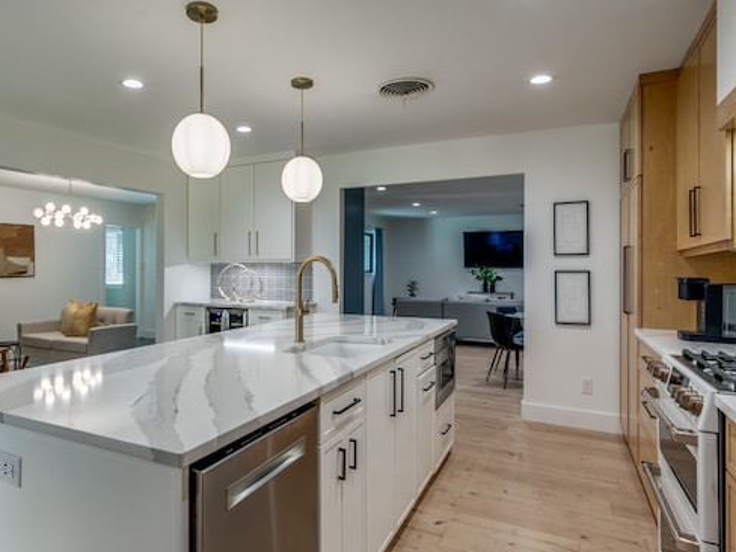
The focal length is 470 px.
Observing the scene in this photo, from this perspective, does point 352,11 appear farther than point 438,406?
No

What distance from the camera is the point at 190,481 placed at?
1.01m

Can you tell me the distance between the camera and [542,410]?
162 inches

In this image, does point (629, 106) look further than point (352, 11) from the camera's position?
Yes

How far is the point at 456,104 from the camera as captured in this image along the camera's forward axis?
3.37 metres

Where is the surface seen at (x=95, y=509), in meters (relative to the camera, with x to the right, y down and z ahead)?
(-0.65, 0.55, 1.09)

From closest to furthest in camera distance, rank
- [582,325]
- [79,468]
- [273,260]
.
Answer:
1. [79,468]
2. [582,325]
3. [273,260]

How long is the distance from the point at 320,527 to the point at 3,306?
22.3ft

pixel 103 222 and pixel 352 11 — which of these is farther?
pixel 103 222

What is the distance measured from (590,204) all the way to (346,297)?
94.7 inches

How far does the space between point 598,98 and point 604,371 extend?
2.07 meters

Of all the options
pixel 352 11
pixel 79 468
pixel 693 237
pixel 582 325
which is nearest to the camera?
pixel 79 468

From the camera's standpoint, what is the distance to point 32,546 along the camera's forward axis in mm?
1188

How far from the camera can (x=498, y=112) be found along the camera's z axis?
11.7 feet

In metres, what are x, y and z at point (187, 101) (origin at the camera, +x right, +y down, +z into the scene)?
(-1.25, -1.21, 3.13)

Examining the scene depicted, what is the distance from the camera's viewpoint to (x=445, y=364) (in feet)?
10.2

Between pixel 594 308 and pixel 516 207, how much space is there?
4.59 metres

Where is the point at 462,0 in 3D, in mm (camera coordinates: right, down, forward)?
(397, -1182, 2027)

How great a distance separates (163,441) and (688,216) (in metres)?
2.73

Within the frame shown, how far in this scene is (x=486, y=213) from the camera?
9081 mm

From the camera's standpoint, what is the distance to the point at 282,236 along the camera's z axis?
4611 mm

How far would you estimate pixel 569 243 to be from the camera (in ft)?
13.1

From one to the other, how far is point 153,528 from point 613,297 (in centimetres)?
375
